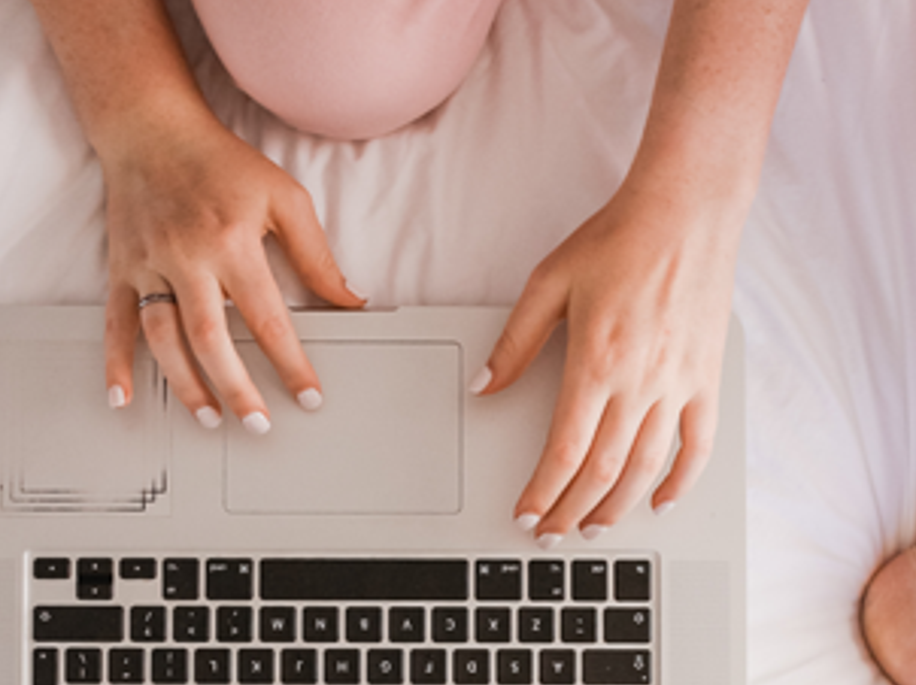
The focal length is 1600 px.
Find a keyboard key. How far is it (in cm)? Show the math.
Location: (77, 622)
Edges: (34, 622), (122, 622)
Size in the image = 122 - 34 = 88 px
True size ≈ 3.9 cm
Distance from the camera = focal length × true size / size in the image = 1600 × 3.9 / 88 = 70.9 cm
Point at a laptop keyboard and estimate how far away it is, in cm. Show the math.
Location: (344, 677)
Edges: (28, 683), (653, 683)
Size in the image = 653 - 28 = 625 px
True size ≈ 27.5 cm
Distance from the camera = focal length × true size / size in the image = 1600 × 27.5 / 625 = 70.4 cm
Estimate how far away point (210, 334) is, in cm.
68.5
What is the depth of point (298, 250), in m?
0.714
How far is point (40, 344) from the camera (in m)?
0.714
